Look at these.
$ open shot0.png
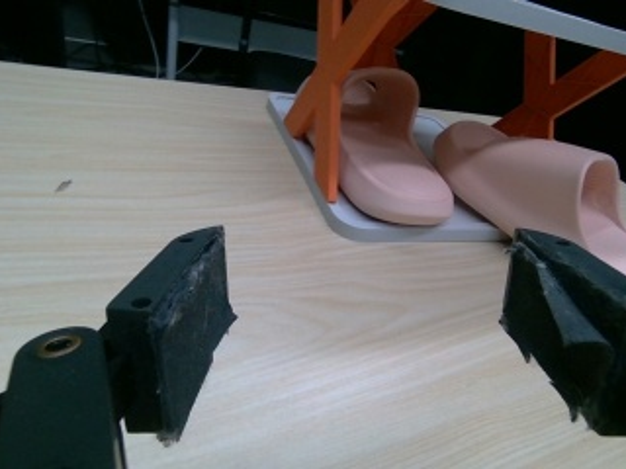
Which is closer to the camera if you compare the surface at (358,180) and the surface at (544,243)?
The nearer one is the surface at (544,243).
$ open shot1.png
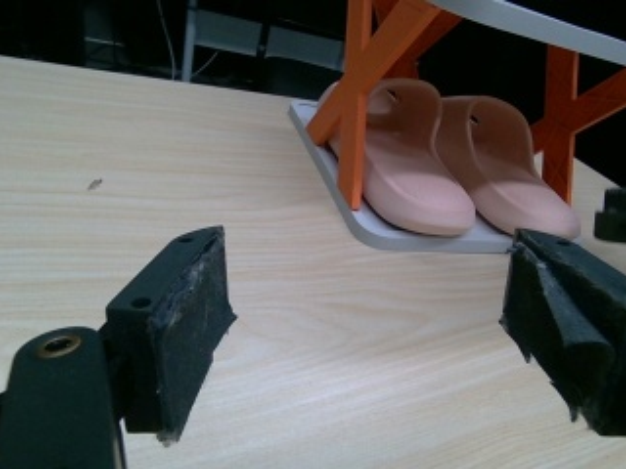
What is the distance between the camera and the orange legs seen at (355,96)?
Looks like 33.0 cm.
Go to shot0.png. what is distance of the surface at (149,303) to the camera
About 7.1 cm from the camera.
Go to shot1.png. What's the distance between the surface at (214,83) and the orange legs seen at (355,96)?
They're about 195.0 cm apart.
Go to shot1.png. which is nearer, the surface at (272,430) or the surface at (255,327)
Should be the surface at (272,430).
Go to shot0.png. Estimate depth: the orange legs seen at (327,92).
32.7 cm from the camera.
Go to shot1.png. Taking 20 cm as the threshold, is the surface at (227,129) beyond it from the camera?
Yes
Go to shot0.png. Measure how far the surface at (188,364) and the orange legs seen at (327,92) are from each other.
Approximately 28.2 cm.
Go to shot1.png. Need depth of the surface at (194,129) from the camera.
Looks like 39.5 cm.
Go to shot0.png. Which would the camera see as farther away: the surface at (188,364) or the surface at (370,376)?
My answer is the surface at (370,376).
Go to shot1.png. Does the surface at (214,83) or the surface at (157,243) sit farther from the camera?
The surface at (214,83) is further away.
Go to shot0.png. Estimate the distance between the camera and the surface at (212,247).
It's roughly 9.4 cm from the lens.
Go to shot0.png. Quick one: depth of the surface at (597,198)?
The surface at (597,198) sits about 35.0 cm away.
